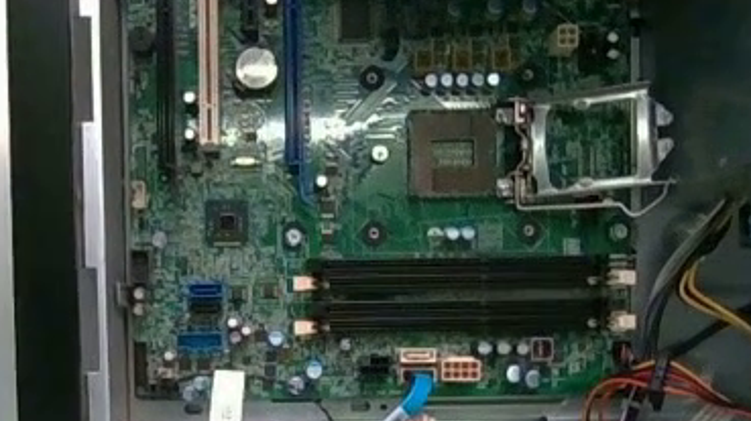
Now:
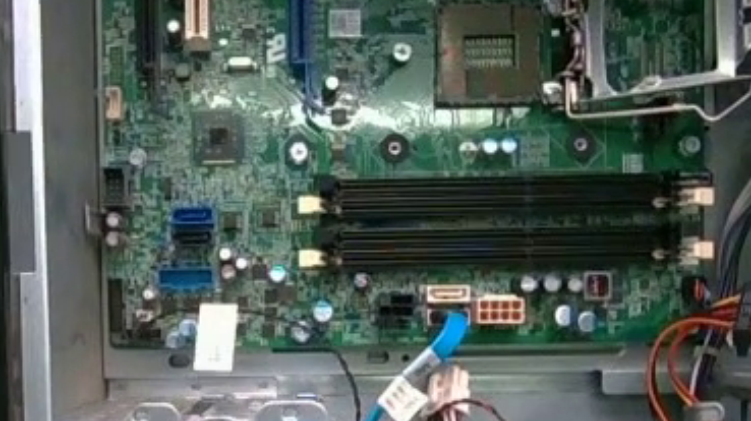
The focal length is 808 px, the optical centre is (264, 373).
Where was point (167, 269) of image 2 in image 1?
[184, 333]
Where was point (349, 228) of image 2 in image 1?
[335, 300]
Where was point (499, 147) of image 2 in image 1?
[460, 233]
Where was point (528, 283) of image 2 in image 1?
[484, 347]
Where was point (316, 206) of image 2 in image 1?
[308, 284]
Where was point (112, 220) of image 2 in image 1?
[138, 294]
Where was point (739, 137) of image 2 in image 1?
[662, 223]
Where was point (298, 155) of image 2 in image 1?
[293, 239]
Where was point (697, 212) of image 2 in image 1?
[624, 289]
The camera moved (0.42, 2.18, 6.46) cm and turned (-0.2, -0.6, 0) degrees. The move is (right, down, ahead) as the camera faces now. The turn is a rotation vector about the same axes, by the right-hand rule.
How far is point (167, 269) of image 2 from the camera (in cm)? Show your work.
In image 1: (184, 333)
Lens distortion: small
Corrected for the turn = (184, 333) rotated by (0.2, 0.6, 0) degrees = (193, 330)
Disparity in y = 330 - 269 = 61 px
Pixels from centre = 330 - 373 = -43 px
Depth = (focal length × move down - pixels from centre × move ahead) / disparity = (808 × 2.18 - (-43) × 6.46) / 61 = (1761.44 - (-277.78)) / 61 = 2039.22 / 61 = 33.4 cm
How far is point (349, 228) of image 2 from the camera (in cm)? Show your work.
In image 1: (335, 300)
Lens distortion: small
Corrected for the turn = (335, 300) rotated by (0.2, 0.6, 0) degrees = (344, 297)
Disparity in y = 297 - 228 = 69 px
Pixels from centre = 297 - 373 = -76 px
Depth = (focal length × move down - pixels from centre × move ahead) / disparity = (808 × 2.18 - (-76) × 6.46) / 69 = (1761.44 - (-490.96)) / 69 = 2252.4 / 69 = 32.6 cm
